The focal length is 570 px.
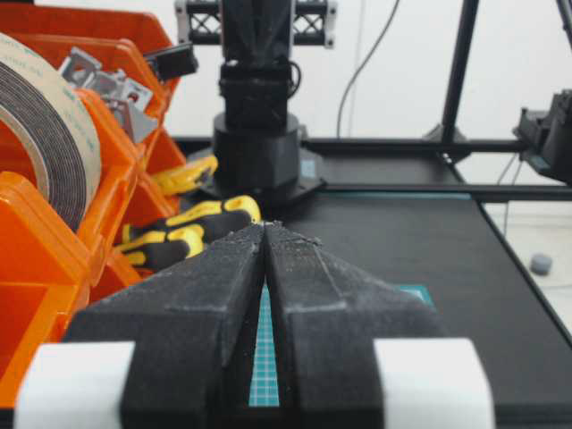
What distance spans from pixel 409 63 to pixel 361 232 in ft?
5.551

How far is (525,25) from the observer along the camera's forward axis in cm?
222.0

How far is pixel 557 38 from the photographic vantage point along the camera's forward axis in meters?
2.258

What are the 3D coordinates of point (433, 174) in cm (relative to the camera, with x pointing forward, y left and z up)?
(95.8, -26.5, 6.1)

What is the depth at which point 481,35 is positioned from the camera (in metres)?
2.223

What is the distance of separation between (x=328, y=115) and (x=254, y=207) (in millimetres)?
2006

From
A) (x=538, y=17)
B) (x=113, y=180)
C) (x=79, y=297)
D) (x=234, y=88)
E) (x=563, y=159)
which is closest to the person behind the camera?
(x=79, y=297)

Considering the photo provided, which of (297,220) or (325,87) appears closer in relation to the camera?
(297,220)

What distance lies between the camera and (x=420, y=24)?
221.1 cm

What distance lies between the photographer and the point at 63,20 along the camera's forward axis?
0.518 metres

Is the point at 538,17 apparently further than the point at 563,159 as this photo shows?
Yes

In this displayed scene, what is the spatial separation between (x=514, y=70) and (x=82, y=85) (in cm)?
228.9

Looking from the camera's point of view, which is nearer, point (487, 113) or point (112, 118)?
point (112, 118)

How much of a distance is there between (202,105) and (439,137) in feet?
4.750

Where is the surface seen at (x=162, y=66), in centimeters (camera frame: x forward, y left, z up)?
(47.8, 9.5, 12.2)

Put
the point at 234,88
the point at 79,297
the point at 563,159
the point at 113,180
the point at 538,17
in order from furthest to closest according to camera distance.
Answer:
the point at 538,17, the point at 563,159, the point at 234,88, the point at 113,180, the point at 79,297

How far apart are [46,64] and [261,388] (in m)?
0.352

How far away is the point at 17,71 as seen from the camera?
0.225 m

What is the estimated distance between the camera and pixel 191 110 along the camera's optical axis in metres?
2.351

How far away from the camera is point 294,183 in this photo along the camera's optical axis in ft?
2.820

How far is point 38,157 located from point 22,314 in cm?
6.6

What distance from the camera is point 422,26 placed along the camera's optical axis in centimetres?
221.6

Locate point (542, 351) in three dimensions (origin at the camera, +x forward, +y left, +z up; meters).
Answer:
(0.575, -0.271, -0.143)
